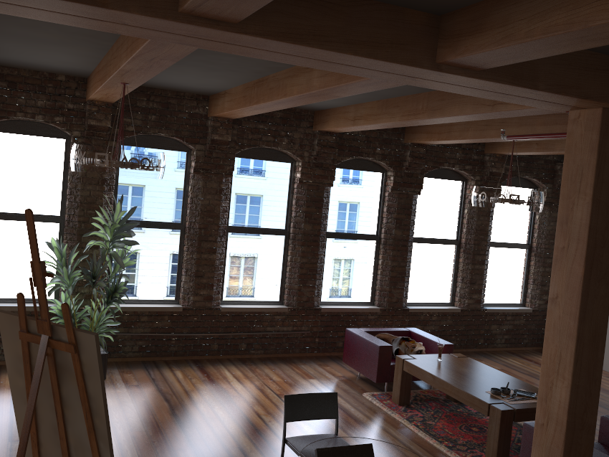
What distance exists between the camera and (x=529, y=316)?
1054 centimetres

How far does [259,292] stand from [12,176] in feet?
11.3

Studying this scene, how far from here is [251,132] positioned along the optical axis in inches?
325

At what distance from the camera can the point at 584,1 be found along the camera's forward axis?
2.62m

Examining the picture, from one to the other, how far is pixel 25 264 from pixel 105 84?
2.89 metres

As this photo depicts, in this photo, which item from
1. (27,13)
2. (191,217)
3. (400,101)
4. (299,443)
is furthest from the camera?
(191,217)

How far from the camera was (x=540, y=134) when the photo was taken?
5949 mm

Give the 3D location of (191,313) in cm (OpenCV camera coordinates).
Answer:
(-146, 109, 821)

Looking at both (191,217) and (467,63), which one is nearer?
(467,63)

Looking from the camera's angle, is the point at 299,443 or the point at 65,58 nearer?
the point at 299,443

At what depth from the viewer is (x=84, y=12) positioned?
116 inches

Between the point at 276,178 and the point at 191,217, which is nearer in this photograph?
the point at 191,217

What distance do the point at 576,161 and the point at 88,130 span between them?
5306mm

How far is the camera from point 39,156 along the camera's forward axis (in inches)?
295

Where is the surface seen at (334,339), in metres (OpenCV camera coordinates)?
(0.44, 1.59, 9.10)

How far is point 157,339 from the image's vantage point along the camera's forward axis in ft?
26.5

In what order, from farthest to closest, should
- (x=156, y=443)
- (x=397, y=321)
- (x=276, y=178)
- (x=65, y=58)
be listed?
(x=397, y=321)
(x=276, y=178)
(x=65, y=58)
(x=156, y=443)

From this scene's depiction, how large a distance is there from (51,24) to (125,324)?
4.21 meters

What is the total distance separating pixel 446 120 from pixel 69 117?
4296 mm

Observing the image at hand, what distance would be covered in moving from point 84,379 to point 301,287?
18.7ft

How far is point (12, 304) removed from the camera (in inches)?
292

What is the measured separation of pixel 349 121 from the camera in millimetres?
7643

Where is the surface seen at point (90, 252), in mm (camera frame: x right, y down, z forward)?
(-2572, 292, 7635)
